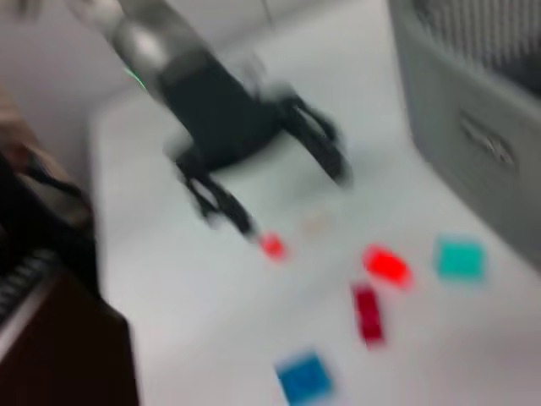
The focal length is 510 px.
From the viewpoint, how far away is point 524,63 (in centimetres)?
49.4

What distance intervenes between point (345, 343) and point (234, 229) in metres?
0.165

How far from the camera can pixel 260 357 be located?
1.250 ft

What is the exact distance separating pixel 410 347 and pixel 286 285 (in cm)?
11.2

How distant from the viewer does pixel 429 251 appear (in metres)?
0.397

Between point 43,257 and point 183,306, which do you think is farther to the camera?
point 43,257

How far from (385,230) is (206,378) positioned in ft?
0.601

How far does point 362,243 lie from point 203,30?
1.651 feet

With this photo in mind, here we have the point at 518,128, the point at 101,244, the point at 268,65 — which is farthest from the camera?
the point at 268,65

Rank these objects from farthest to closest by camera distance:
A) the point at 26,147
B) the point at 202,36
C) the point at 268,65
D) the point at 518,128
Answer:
the point at 26,147, the point at 202,36, the point at 268,65, the point at 518,128

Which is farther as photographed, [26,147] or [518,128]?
[26,147]

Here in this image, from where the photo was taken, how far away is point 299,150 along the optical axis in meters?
0.529

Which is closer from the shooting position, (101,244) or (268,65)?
(101,244)

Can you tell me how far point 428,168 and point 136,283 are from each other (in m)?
0.285

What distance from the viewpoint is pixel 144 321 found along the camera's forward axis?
1.444 feet

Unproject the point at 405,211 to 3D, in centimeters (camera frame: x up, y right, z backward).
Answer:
(-0.4, 10.9, -43.2)

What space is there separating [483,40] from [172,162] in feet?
1.161

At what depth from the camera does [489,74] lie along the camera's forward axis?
28.8 centimetres

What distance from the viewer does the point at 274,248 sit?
45.1 centimetres

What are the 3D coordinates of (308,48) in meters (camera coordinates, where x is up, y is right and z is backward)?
(0.202, 0.043, -0.661)

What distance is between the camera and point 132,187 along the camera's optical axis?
0.579 m

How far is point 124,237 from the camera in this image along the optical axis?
52.5cm

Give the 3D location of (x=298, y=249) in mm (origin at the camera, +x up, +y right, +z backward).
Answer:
(-38, 20, -440)
